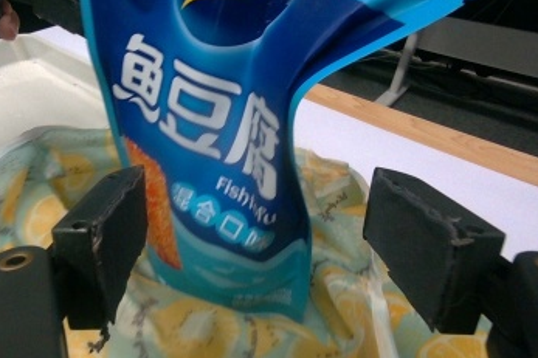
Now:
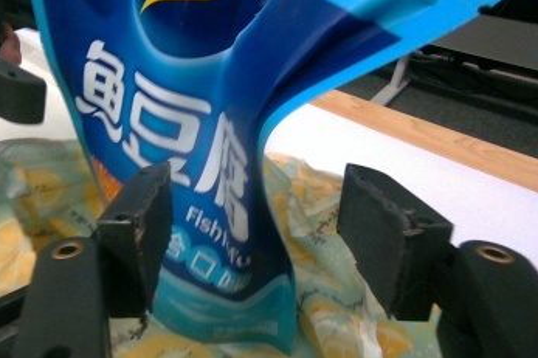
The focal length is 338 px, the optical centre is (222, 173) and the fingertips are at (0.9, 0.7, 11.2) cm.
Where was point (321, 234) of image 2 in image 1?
[329, 214]
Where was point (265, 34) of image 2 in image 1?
[293, 24]
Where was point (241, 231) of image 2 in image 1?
[269, 190]
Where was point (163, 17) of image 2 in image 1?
[202, 12]
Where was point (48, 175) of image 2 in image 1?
[81, 159]
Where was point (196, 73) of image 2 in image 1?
[229, 59]
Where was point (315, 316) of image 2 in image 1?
[328, 278]
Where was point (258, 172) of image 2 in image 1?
[287, 136]
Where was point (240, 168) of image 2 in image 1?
[272, 133]
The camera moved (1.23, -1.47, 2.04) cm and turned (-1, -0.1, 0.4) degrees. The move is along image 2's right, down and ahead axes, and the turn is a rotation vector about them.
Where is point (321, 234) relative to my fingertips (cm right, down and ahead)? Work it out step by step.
Same point in image 1: (329, 214)
Lens distortion: small
Corrected for the turn = (329, 214) rotated by (1, 0.1, -0.4) degrees = (330, 207)
Parallax in y = 207 - 234 = -27 px
Pixels from centre = 207 - 173 = 34 px
Depth = (focal length × move down - pixels from centre × move ahead) / parallax = (338 × (-1.47) - 34 × 2.04) / (-27) = (-496.86 - 69.36) / (-27) = -566.22 / (-27) = 21.0 cm
Right of the camera = (x - centre x) × depth / focal length = (321 - 222) × 21.0 / 338 = 6.2 cm
Down from the camera = (y - centre y) × depth / focal length = (234 - 173) × 21.0 / 338 = 3.8 cm
From the fingertips = (right, down, depth) - fingertips = (6.2, 3.8, 21.0) - (0.9, 0.7, 11.2) = (5.3, 3.1, 9.8) cm
Would closing now pinch that exact spot? no
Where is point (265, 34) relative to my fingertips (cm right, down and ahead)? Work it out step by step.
Same point in image 1: (293, 24)
Lens distortion: small
Corrected for the turn = (293, 24) rotated by (1, 0.1, -0.4) degrees = (293, 16)
Parallax in x = 293 - 265 = 28 px
Pixels from centre = 293 - 222 = 71 px
Depth = (focal length × move right - pixels from centre × move ahead) / parallax = (338 × 1.23 - 71 × 2.04) / 28 = (415.74 - 144.84) / 28 = 270.9 / 28 = 9.7 cm
Right of the camera = (x - centre x) × depth / focal length = (265 - 222) × 9.7 / 338 = 1.2 cm
Down from the camera = (y - centre y) × depth / focal length = (34 - 173) × 9.7 / 338 = -4.0 cm
From the fingertips = (right, down, depth) - fingertips = (1.2, -4.0, 9.7) - (0.9, 0.7, 11.2) = (0.3, -4.7, -1.5) cm
Would closing now pinch that exact spot? no
